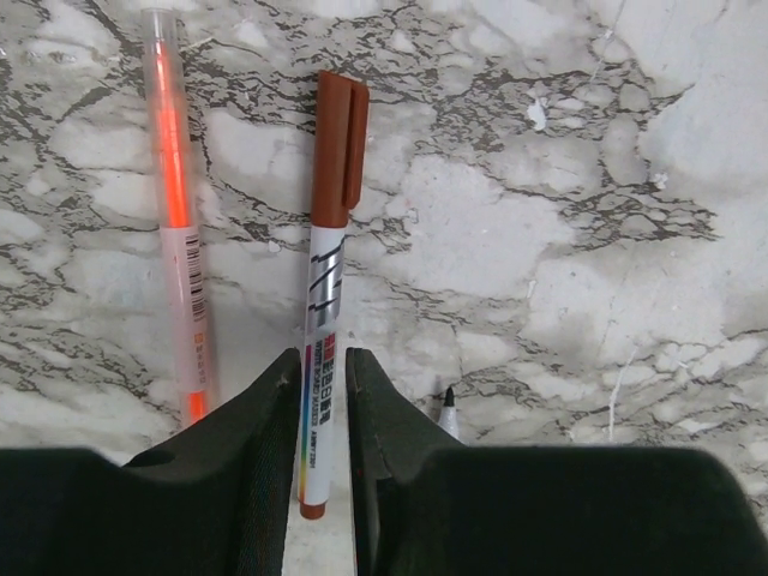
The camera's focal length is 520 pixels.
1. If a cover slid in from the right edge of the image, would the orange pen located at (175, 204) be hidden after or before the white pen located at (327, 299)? Answer in JSON.
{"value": "after"}
2. Where should a robot be, right or left of the orange pen located at (175, 204), to push it away from the side edge of the picture it's nearest? Answer in JSON.
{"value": "left"}
